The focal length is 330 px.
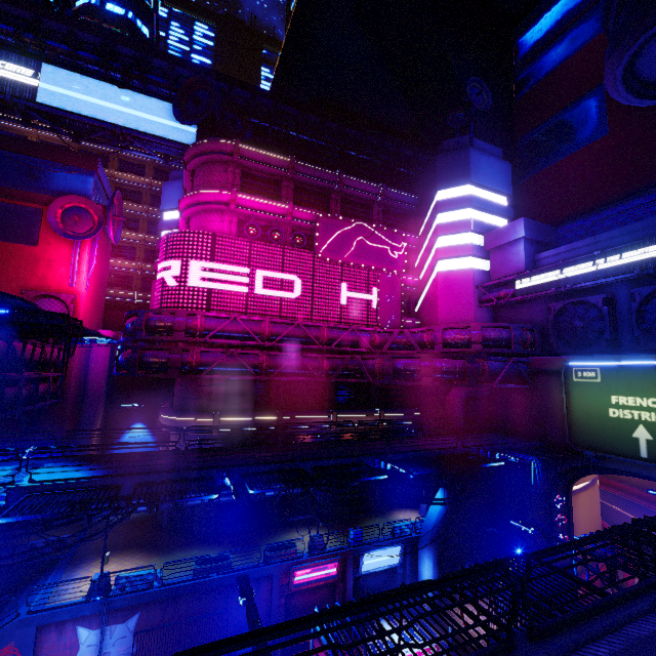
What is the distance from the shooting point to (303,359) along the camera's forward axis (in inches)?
1053

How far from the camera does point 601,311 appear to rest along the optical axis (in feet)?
76.2

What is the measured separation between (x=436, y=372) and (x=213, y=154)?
2589 centimetres

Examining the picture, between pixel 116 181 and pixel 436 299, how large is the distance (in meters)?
51.2

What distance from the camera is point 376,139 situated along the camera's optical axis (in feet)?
136

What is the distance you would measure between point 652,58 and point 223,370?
30.7 m

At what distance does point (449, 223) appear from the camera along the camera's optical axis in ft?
108

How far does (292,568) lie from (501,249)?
30683 millimetres

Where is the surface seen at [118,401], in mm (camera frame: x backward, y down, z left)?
(-35094, 7841, 22427)

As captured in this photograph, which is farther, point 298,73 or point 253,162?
point 298,73

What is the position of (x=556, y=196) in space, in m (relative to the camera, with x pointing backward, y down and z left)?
(-33.28, -13.36, -23.14)

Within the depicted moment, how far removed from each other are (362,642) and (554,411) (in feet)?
81.0

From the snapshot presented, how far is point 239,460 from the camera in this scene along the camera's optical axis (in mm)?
16328

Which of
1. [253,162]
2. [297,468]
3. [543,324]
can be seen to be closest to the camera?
[297,468]

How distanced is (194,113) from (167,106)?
597 centimetres

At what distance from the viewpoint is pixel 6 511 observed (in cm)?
1026

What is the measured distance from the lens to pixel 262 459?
16547 millimetres

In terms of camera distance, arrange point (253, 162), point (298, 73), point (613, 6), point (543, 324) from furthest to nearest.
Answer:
1. point (298, 73)
2. point (253, 162)
3. point (543, 324)
4. point (613, 6)

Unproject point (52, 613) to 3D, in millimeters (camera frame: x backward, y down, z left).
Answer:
(-16625, 14469, 13949)

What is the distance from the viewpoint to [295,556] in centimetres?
2238

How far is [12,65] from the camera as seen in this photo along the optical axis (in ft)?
92.8

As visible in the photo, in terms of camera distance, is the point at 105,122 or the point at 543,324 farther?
the point at 105,122

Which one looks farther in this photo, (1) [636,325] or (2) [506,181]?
(2) [506,181]
